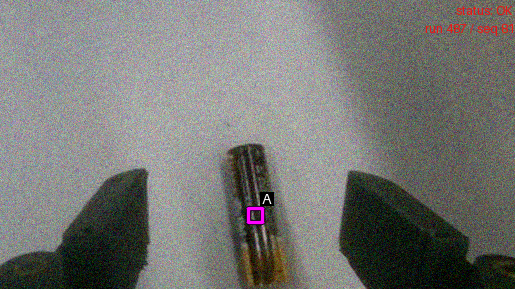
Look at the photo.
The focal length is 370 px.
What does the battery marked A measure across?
Somewhere near 0.013 m.

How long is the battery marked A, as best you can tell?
Roughly 0.048 m at its longest.

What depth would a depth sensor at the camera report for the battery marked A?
That's 0.124 m.

